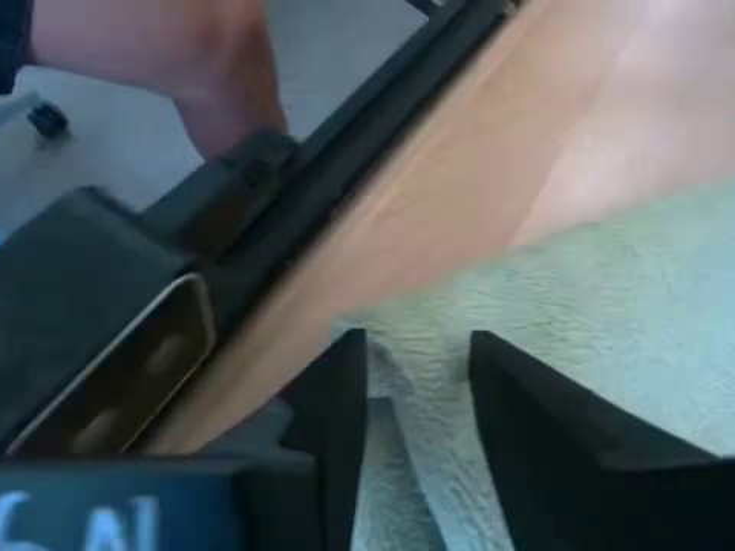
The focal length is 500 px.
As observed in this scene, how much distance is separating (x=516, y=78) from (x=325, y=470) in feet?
0.638

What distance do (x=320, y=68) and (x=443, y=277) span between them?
116.0cm

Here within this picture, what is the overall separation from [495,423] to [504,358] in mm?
13

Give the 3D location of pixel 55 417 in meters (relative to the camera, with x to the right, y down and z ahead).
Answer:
(-0.047, 0.021, 0.076)

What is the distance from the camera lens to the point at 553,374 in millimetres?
83

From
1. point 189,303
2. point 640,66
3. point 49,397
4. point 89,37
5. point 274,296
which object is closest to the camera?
point 49,397

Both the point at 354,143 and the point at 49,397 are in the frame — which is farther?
the point at 354,143

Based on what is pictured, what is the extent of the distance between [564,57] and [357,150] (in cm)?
11.9

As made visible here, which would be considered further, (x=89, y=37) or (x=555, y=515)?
(x=89, y=37)

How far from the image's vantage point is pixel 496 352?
9.9 centimetres

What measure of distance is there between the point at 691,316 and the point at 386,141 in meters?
0.120

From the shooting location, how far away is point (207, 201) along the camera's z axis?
0.107 meters

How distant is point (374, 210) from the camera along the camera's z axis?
16.7cm

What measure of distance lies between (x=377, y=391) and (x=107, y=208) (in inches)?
2.74

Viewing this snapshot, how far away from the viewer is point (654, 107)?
222mm

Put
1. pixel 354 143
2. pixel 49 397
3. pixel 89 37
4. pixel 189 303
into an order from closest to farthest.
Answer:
pixel 49 397 < pixel 189 303 < pixel 354 143 < pixel 89 37

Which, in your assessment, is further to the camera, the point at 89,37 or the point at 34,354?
the point at 89,37

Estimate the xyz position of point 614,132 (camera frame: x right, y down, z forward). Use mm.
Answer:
(106, -61, 209)

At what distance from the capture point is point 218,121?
591 mm

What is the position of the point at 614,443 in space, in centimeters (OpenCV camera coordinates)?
(3.1, 2.1, 6.1)

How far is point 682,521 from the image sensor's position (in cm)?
4.8

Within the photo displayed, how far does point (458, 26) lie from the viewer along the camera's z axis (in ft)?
0.687

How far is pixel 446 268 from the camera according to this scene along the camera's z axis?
0.164 meters
